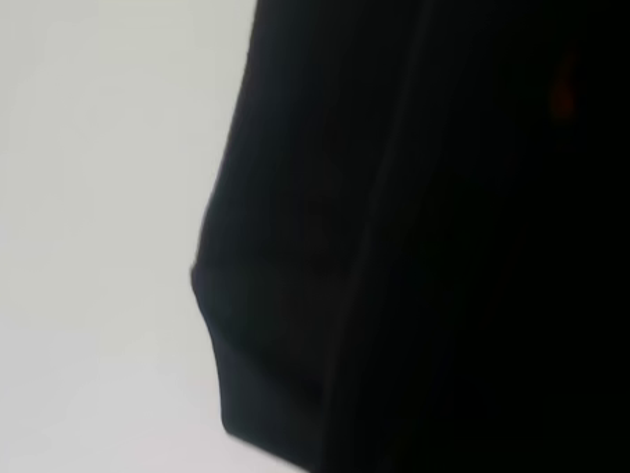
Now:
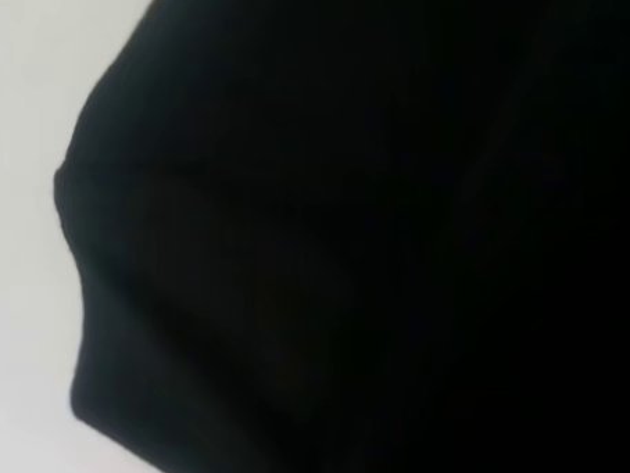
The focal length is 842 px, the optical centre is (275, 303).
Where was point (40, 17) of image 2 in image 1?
[66, 15]
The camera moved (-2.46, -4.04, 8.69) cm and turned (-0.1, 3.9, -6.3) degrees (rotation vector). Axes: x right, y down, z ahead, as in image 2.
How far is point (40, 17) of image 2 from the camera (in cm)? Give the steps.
Same point in image 1: (66, 15)
Lens distortion: small
Corrected for the turn = (66, 15) rotated by (0.1, -3.9, 6.3) degrees = (38, -17)
Disparity in y = -17 − 17 = -34 px
Pixels from centre = -17 − 303 = -320 px
Depth = (focal length × move down − pixels from centre × move ahead) / disparity = (842 × (-4.04) − (-320) × 8.69) / (-34) = (-3401.68 − (-2780.8)) / (-34) = -620.88 / (-34) = 18.3 cm
